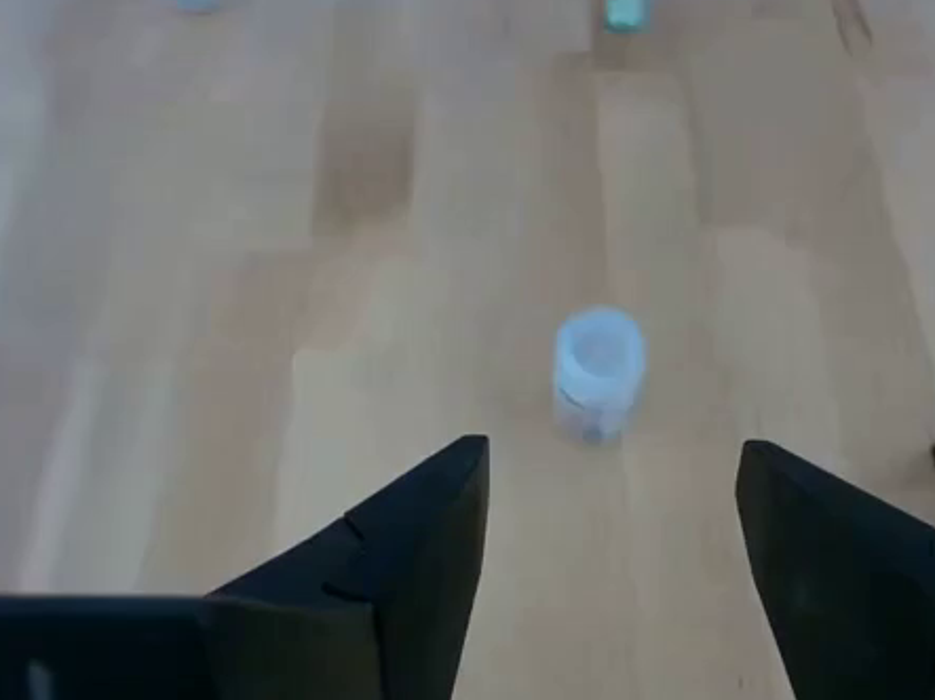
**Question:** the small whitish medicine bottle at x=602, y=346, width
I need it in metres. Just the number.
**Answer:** 0.030

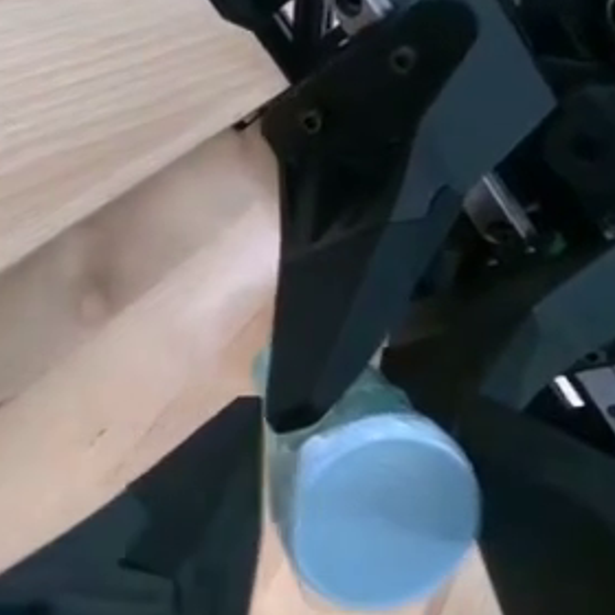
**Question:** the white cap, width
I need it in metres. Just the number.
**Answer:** 0.026

